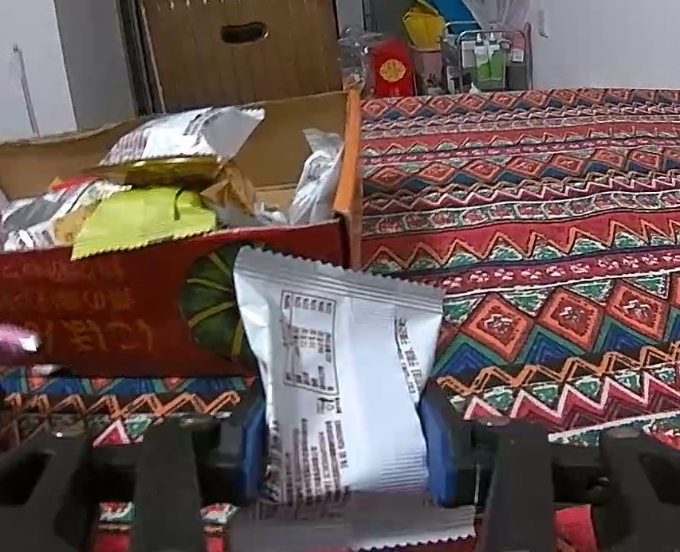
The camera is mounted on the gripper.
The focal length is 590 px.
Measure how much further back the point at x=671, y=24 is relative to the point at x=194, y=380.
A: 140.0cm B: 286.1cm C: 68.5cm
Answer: C
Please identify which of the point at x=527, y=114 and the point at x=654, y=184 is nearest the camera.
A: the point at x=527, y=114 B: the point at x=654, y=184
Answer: B
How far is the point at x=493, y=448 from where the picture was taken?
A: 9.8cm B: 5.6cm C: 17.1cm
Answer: A
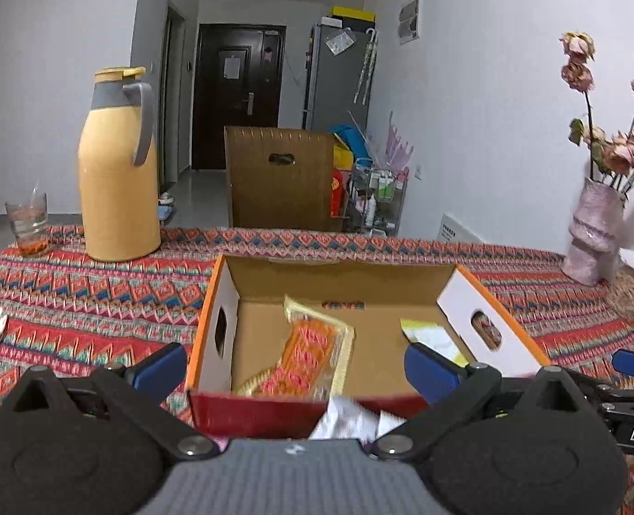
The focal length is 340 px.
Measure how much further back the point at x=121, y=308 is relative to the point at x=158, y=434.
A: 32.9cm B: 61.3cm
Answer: A
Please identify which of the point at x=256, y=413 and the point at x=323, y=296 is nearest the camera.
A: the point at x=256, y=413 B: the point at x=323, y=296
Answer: A
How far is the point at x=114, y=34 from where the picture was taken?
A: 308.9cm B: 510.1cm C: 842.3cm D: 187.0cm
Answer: D
